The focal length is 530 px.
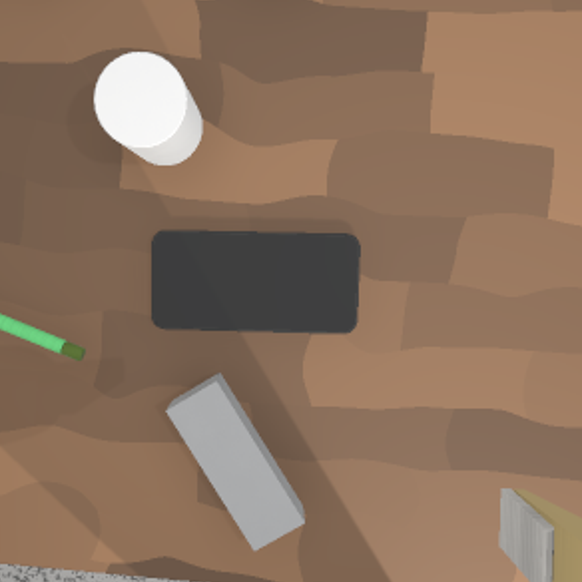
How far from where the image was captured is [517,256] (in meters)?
0.376

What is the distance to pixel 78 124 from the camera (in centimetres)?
35.6

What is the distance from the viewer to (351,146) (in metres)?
0.365

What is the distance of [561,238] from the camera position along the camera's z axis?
0.377 m

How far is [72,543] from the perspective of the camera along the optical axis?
38.2 cm

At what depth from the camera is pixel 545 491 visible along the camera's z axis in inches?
15.43

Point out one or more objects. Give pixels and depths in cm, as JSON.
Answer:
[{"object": "phone", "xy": [256, 282], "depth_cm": 36.2}, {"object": "cylinder", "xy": [148, 108], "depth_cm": 29.0}, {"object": "block", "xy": [236, 461], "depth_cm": 35.7}]

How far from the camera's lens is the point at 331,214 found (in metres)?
0.369

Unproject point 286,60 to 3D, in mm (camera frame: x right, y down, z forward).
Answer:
(-4, -154, 359)

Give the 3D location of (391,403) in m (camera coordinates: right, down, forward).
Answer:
(0.069, 0.079, 0.382)

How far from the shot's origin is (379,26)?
0.359 m
